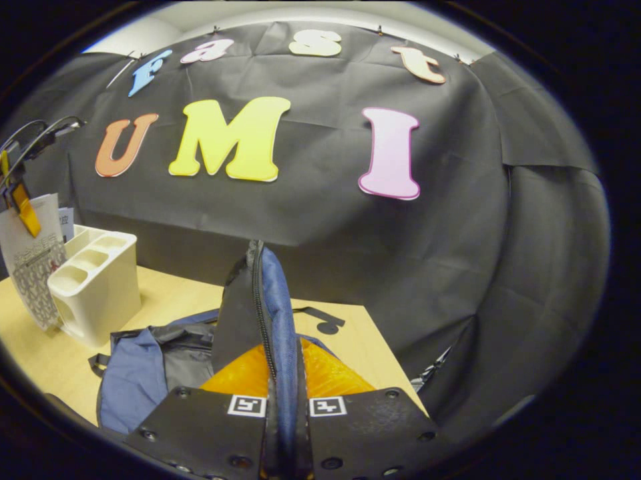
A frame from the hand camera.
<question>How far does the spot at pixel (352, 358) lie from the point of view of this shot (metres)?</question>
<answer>Around 0.386 metres.</answer>
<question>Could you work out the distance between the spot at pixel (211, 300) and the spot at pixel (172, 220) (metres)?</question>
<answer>They're about 0.288 metres apart.</answer>
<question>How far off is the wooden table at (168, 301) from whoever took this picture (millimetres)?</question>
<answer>Roughly 426 millimetres.</answer>
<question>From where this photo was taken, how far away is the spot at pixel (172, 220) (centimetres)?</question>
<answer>52.4 centimetres, roughly.</answer>
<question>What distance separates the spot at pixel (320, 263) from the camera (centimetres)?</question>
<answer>57.1 centimetres, roughly.</answer>
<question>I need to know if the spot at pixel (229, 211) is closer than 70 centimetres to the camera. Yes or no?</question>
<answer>Yes</answer>
